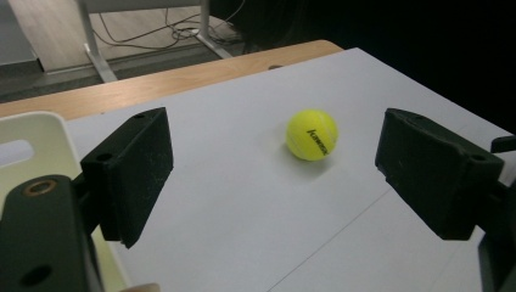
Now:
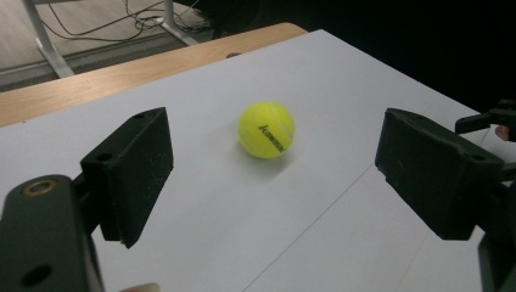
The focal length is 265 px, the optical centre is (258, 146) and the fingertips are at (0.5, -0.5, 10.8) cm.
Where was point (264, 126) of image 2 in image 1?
[312, 130]
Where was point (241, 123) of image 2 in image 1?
[290, 127]
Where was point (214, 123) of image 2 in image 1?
[261, 126]
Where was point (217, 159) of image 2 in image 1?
[264, 159]
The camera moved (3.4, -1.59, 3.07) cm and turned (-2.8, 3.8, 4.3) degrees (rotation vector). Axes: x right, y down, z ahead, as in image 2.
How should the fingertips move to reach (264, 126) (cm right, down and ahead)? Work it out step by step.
Match in image 1: (312, 130)
Lens distortion: small
Without the rotation = (312, 130) rotated by (2.8, -3.8, -4.3) degrees = (292, 114)
Parallax in x = 292 − 264 = 28 px
Pixels from centre = 292 − 258 = 34 px
Depth = (focal length × move right − pixels from centre × move ahead) ÷ parallax = (265 × 3.4 − 34 × 3.07) ÷ 28 = (901 − 104.38) ÷ 28 = 796.62 ÷ 28 = 28.5 cm
Right of the camera = (x − centre x) × depth ÷ focal length = (264 − 258) × 28.5 ÷ 265 = 0.6 cm
Down from the camera = (y − centre y) × depth ÷ focal length = (126 − 146) × 28.5 ÷ 265 = -2.2 cm
From the fingertips = (right, down, depth) − fingertips = (0.6, -2.2, 28.5) − (0.5, -0.5, 10.8) = (0.1, -1.7, 17.7) cm
Would the fingertips close on that exact spot? no
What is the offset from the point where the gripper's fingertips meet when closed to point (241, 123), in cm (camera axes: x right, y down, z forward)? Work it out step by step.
Match in image 1: (290, 127)
Lens distortion: small
Without the rotation = (290, 127) rotated by (2.8, -3.8, -4.3) degrees = (270, 112)
Parallax in x = 270 − 241 = 29 px
Pixels from centre = 270 − 258 = 12 px
Depth = (focal length × move right − pixels from centre × move ahead) ÷ parallax = (265 × 3.4 − 12 × 3.07) ÷ 29 = (901 − 36.84) ÷ 29 = 864.16 ÷ 29 = 29.8 cm
Right of the camera = (x − centre x) × depth ÷ focal length = (241 − 258) × 29.8 ÷ 265 = -1.9 cm
Down from the camera = (y − centre y) × depth ÷ focal length = (123 − 146) × 29.8 ÷ 265 = -2.6 cm
From the fingertips = (right, down, depth) − fingertips = (-1.9, -2.6, 29.8) − (0.5, -0.5, 10.8) = (-2.4, -2.1, 19.0) cm
Would the fingertips close on that exact spot? no
